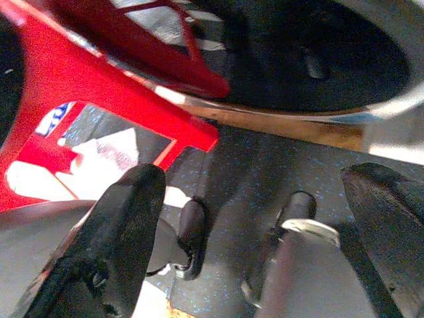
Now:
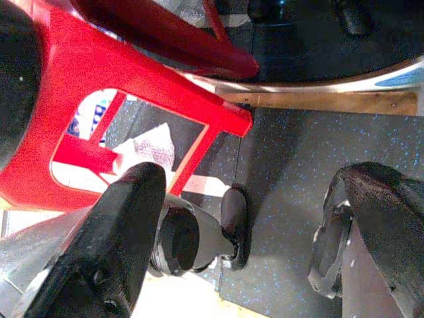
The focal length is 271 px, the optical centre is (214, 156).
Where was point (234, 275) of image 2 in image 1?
[186, 285]
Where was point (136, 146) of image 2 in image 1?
[99, 147]
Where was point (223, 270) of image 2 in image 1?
[176, 279]
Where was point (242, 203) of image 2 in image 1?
[201, 215]
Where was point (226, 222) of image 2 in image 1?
[183, 233]
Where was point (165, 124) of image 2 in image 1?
[132, 129]
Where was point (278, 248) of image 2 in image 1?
[231, 261]
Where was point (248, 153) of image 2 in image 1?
[210, 168]
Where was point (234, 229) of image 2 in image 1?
[190, 240]
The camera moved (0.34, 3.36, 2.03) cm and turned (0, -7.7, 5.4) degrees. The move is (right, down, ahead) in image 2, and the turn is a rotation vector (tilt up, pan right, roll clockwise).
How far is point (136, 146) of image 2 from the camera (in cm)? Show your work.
In image 1: (99, 147)
Lens distortion: small
Corrected for the turn = (99, 147) rotated by (0, 7.7, -5.4) degrees = (140, 156)
Parallax in y = 156 − 146 = 10 px
Pixels from centre = 156 − 156 = 0 px
Depth = (focal length × move down − pixels from centre × move ahead) ÷ parallax = (271 × 3.36 − 0 × 2.03) ÷ 10 = (910.56 − 0) ÷ 10 = 910.56 ÷ 10 = 91.1 cm
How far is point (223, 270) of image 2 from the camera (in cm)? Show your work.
In image 1: (176, 279)
Lens distortion: small
Corrected for the turn = (176, 279) rotated by (0, 7.7, -5.4) degrees = (224, 279)
Parallax in y = 279 − 270 = 9 px, too small to triangulate
Depth by eye ≈ 68.1 cm
